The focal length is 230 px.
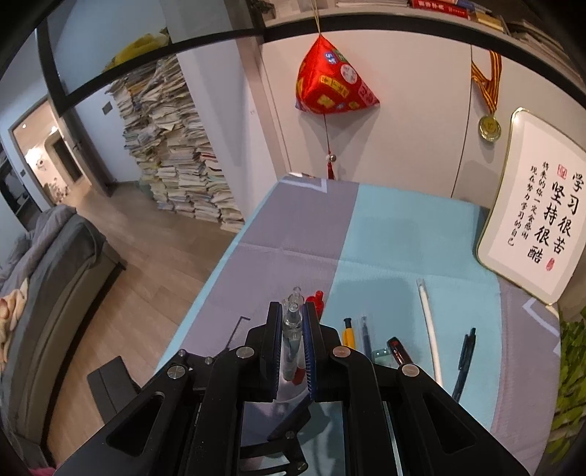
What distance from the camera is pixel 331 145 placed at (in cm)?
58.6

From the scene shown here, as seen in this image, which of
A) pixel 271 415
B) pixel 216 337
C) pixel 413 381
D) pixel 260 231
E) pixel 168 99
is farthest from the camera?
pixel 168 99

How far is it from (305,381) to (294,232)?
22.3 centimetres

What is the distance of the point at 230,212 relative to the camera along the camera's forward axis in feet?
3.598

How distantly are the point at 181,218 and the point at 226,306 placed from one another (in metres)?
1.279

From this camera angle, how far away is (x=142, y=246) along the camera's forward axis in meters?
1.286

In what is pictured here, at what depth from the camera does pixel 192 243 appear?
1.186m

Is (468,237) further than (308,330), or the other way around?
(468,237)

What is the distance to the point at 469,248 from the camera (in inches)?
10.61

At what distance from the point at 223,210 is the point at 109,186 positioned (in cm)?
268.0

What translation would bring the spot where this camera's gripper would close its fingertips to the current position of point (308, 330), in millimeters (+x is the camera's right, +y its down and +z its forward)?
(6, 0, -32)

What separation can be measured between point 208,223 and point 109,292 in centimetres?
82.1

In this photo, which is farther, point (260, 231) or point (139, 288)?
point (139, 288)

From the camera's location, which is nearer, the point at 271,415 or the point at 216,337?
the point at 271,415

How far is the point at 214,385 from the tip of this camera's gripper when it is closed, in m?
0.075

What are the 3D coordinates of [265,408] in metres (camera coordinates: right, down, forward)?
(-0.029, 0.175, 0.203)

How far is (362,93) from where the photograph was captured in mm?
382

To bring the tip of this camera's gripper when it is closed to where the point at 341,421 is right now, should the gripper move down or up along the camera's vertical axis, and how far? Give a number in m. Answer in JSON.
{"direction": "down", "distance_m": 0.142}

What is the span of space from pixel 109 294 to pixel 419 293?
156.7cm

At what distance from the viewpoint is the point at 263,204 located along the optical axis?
425mm

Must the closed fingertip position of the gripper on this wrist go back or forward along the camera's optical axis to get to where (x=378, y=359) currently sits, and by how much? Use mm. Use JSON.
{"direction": "forward", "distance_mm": 80}

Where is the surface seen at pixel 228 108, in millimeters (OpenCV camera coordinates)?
(-182, -408, 540)

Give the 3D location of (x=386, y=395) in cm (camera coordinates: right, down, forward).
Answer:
(3.3, 5.1, 6.2)

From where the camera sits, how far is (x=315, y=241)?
1.115 feet

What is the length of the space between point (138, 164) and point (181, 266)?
30.95 inches

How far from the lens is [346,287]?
0.281m

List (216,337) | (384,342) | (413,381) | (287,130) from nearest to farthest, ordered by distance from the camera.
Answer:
(413,381) < (384,342) < (216,337) < (287,130)
